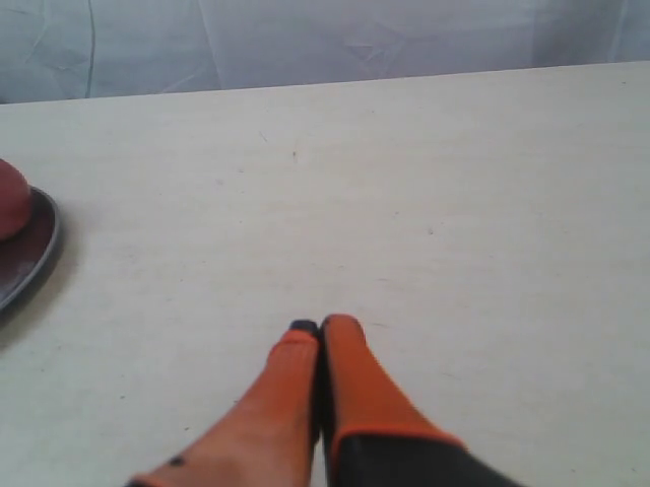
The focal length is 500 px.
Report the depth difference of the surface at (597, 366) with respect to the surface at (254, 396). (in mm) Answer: My estimate is 214 mm.
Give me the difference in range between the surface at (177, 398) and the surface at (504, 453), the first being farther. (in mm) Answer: 43 mm more distance.
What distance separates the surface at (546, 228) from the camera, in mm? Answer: 394 mm, roughly.
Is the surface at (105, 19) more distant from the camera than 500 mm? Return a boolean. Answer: true
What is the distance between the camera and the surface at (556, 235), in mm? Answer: Roughly 387 mm.
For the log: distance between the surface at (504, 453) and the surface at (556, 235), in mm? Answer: Approximately 186 mm.
